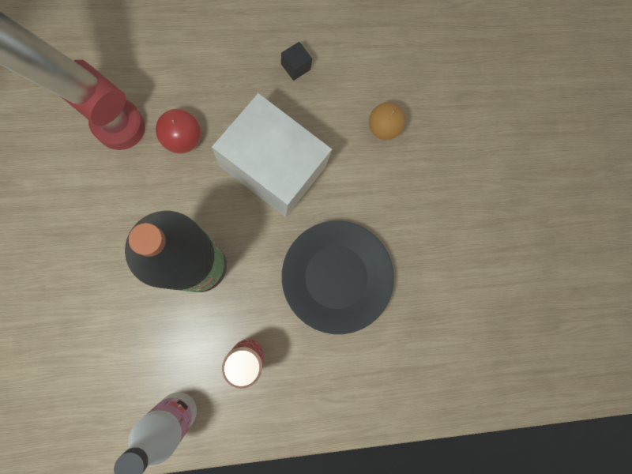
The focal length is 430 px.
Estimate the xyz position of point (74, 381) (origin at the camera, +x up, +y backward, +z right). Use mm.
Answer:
(-224, -669, -374)

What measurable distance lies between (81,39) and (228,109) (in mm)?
281

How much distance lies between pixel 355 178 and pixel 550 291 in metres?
0.401

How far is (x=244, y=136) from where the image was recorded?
65.3 centimetres

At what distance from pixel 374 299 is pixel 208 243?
319 mm

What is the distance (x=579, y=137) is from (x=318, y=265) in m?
0.557

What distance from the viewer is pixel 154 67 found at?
2.480 ft

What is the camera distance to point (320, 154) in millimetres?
660

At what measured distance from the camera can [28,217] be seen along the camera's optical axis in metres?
0.698

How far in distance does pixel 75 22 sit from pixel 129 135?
247mm

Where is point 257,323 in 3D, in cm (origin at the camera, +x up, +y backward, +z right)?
(-14.2, -70.9, -9.5)

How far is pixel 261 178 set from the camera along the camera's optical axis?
0.645 m

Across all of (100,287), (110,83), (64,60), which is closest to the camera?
(64,60)

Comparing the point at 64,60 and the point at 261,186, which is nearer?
the point at 64,60

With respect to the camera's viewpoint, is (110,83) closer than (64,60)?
No

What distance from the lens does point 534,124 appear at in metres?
0.813

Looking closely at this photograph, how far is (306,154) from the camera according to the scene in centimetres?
65.8

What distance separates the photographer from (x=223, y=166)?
2.335ft

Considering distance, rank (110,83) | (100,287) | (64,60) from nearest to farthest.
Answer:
(64,60), (110,83), (100,287)

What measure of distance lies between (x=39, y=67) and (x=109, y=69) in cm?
29.4

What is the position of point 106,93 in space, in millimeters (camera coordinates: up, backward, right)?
(195, -585, -285)

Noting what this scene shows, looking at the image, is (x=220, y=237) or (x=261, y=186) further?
(x=220, y=237)

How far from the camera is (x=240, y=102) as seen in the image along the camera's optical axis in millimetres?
762
